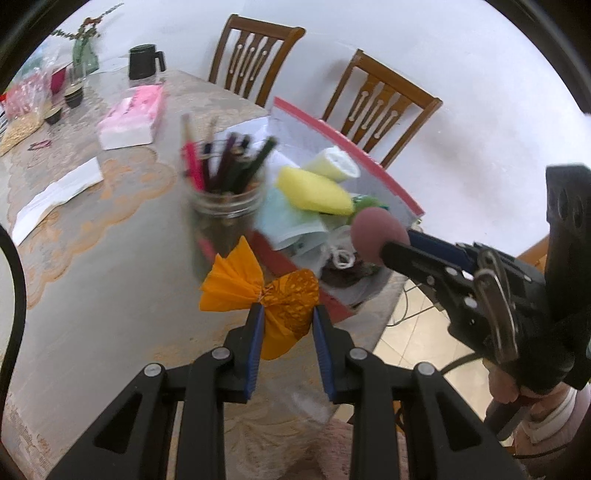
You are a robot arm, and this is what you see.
Query: What is the longest measurement of the yellow sponge?
Result: 8.1 cm
Query: What's the camera depth reading for the yellow sponge?
Result: 20.1 cm
